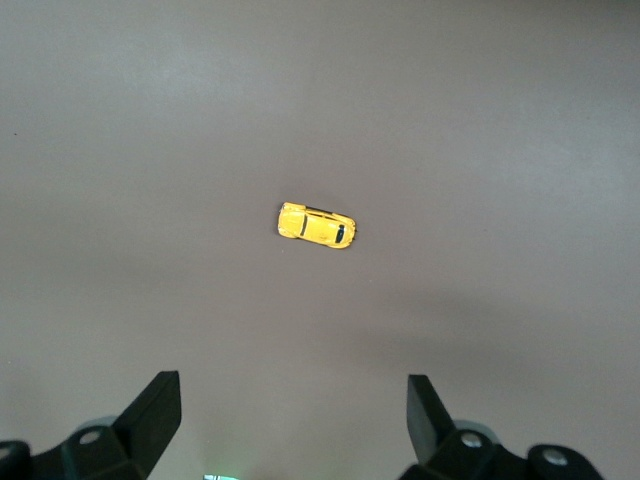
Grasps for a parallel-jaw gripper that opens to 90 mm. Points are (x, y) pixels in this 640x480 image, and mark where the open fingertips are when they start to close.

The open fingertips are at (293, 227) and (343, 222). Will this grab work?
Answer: No

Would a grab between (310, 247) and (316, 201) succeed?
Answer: Yes

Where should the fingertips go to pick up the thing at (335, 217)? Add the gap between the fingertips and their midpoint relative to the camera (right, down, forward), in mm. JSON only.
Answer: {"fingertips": [[312, 246], [321, 203]], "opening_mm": 62, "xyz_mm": [-7, -22, 537]}

